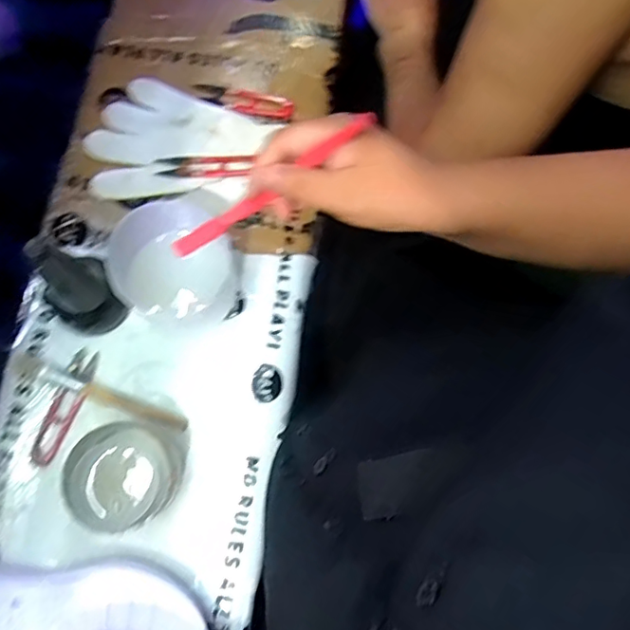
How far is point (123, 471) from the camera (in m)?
0.413
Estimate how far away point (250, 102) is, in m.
0.548
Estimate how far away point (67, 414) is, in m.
0.466
